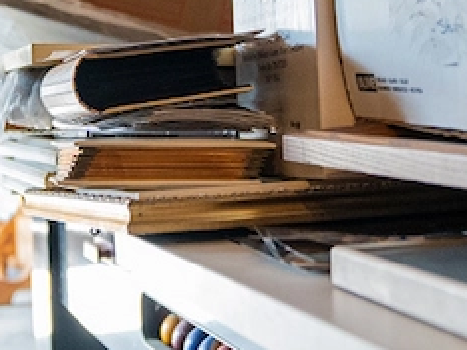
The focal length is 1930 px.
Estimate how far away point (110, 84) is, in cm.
184.3
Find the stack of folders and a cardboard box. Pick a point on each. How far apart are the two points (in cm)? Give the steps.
Stack of folders: at (140, 120), depth ≈ 187.1 cm
Cardboard box: at (289, 0), depth ≈ 182.2 cm
Offset in the image plane ≈ 18.4 cm
Depth offset = 187.1 - 182.2 = 4.9 cm
Distance = √(offset in the image plane² + depth offset²) = √(18.4² + 4.9²) = 19.0 cm
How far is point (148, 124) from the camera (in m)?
1.876
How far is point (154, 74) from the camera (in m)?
1.868
